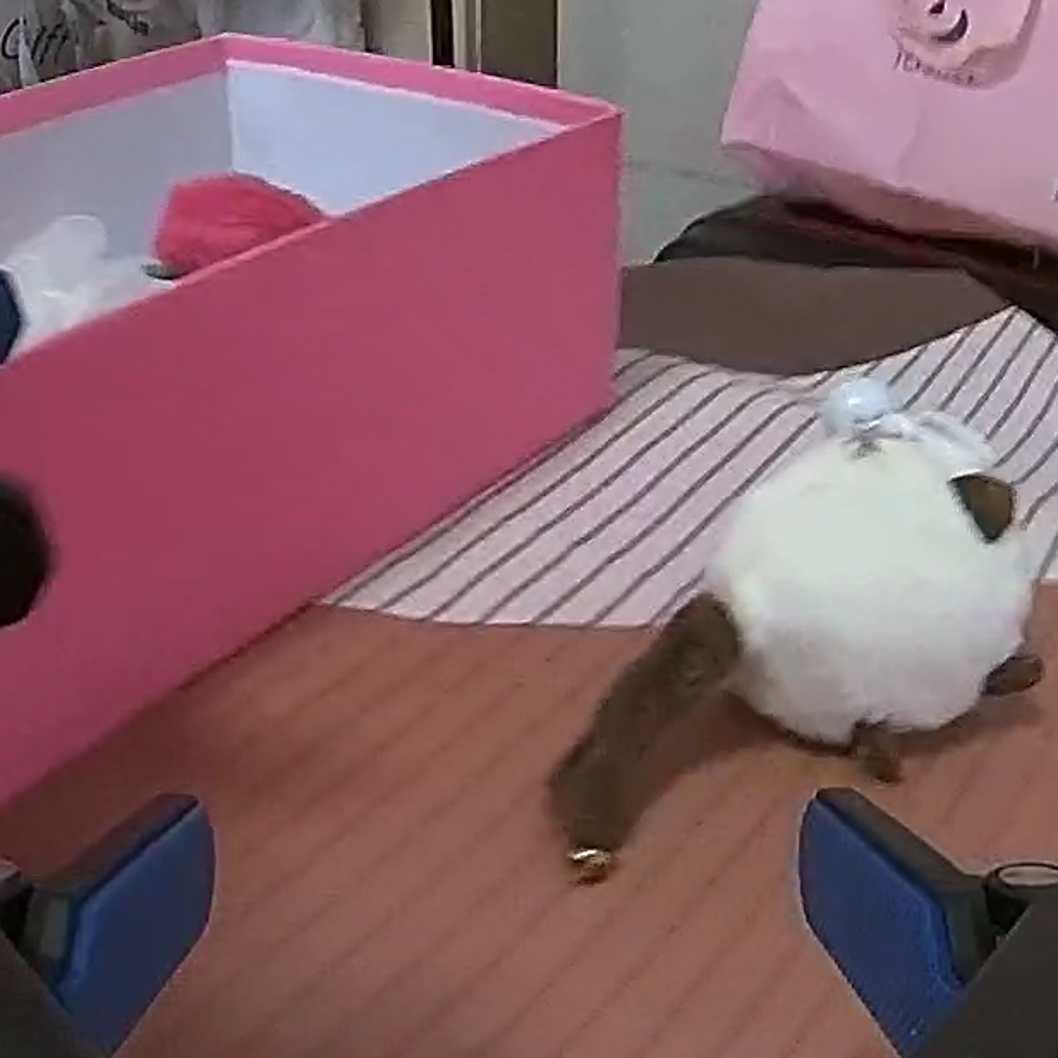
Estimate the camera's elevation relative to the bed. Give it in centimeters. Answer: 22.0 cm.
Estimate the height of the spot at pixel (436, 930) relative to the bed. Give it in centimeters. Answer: 0.0 cm.
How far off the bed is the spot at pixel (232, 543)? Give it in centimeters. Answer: 3.6 cm.
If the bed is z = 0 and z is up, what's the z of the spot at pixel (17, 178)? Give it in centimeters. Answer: 7.8 cm.
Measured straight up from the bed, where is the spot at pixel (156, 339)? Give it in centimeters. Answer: 9.9 cm.
